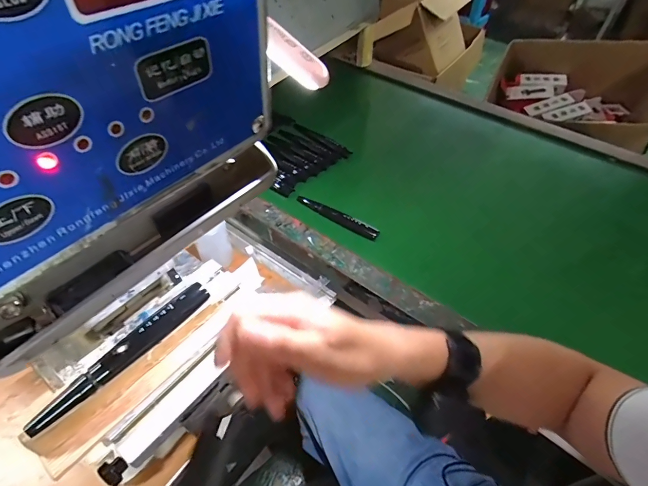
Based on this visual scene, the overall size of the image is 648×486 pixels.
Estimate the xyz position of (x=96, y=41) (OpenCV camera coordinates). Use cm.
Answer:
(-7.3, -6.5, 11.5)

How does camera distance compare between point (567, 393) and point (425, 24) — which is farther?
point (425, 24)

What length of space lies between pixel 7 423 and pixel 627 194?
132.6 centimetres

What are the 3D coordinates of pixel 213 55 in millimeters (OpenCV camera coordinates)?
(-47, -80, 154)

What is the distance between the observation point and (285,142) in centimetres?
85.3

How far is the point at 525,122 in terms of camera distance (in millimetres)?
924

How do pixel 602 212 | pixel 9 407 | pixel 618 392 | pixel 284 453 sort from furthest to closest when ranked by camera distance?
pixel 284 453 → pixel 602 212 → pixel 9 407 → pixel 618 392

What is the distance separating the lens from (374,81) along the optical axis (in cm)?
106.7

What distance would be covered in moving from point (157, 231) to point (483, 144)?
0.967 metres

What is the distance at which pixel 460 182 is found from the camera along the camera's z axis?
3.519 ft

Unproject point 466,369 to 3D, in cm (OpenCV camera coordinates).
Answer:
(12.7, 11.4, 32.2)

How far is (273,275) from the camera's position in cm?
69.9

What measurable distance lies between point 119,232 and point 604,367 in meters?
0.433

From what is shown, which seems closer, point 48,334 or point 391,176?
point 48,334

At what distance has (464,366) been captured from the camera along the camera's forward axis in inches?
12.64

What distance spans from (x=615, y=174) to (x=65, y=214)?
3.579 feet

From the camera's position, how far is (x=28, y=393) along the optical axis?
55.2 centimetres

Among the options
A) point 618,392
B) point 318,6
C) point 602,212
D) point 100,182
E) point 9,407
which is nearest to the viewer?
point 100,182

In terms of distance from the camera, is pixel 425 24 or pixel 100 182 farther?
pixel 425 24

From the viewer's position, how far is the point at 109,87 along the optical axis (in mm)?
126

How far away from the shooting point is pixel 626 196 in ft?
2.936

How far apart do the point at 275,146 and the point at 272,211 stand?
21.8cm

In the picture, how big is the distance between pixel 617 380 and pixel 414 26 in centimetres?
178.7
